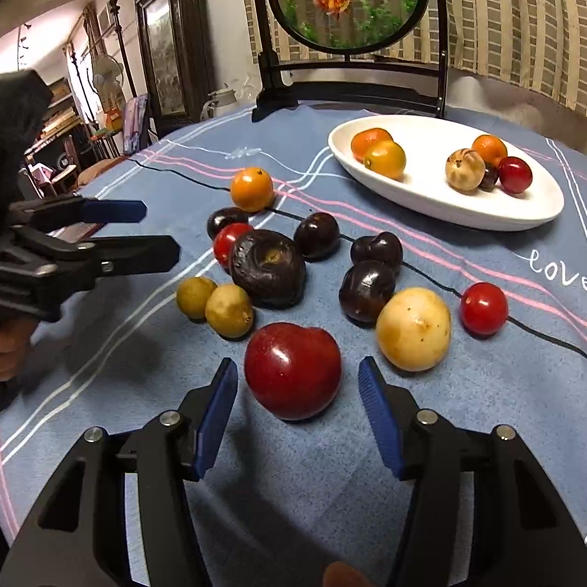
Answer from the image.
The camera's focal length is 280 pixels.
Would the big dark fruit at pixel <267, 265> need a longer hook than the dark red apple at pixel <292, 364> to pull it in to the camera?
Yes
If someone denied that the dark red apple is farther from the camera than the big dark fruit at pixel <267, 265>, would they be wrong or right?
Right
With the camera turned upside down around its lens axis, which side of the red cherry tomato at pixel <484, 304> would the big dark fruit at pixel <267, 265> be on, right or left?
Right
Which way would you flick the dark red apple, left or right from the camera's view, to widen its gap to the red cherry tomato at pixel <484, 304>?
Left
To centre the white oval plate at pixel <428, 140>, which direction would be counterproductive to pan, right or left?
Left
